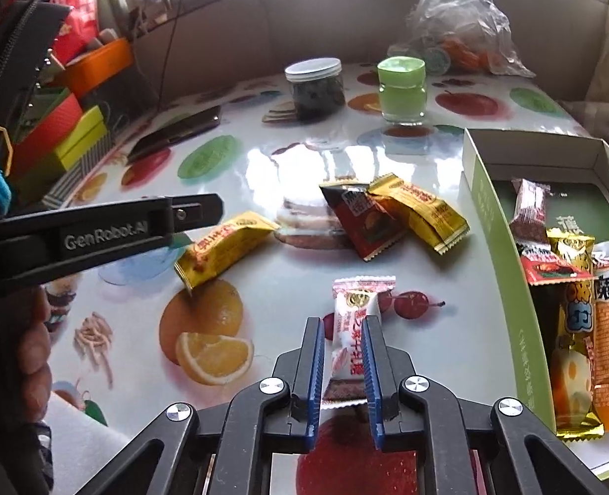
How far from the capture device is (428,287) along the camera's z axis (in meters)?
0.16

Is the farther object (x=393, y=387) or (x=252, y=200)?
(x=252, y=200)

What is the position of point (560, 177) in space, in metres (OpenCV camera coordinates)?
(0.216, -0.060, 0.188)

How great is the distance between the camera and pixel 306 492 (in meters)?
0.11

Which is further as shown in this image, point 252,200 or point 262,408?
point 252,200

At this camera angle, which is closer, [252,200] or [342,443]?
[342,443]

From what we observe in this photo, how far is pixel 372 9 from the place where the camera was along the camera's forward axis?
0.44m

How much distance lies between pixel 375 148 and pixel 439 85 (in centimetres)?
20.9

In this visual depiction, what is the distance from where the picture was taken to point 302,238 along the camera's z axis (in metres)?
0.21

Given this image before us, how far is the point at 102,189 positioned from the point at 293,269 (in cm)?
35.8

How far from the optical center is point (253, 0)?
1.519 ft

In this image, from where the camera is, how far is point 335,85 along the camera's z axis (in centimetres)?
33.3

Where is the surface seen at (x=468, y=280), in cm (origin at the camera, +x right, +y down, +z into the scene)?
(9.5, 1.9, 15.9)

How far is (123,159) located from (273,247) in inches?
15.26

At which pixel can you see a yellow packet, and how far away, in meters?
(420, 211), 0.179 meters

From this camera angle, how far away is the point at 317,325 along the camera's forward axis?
114mm

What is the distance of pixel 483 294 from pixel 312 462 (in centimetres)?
12.9

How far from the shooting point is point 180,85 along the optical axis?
0.59 m

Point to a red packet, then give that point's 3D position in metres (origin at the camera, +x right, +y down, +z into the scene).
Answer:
(370, 221), at (0.042, -0.016, 0.190)
